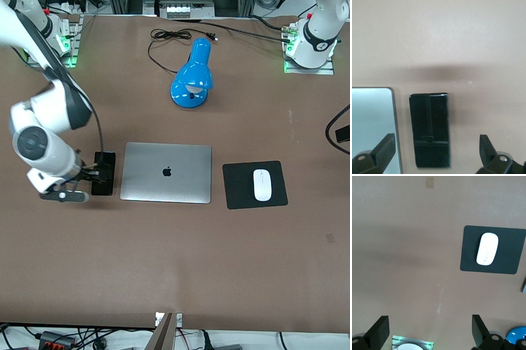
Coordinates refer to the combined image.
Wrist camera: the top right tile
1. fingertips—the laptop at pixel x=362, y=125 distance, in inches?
7.8 in
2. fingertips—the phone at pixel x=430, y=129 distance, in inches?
4.6 in
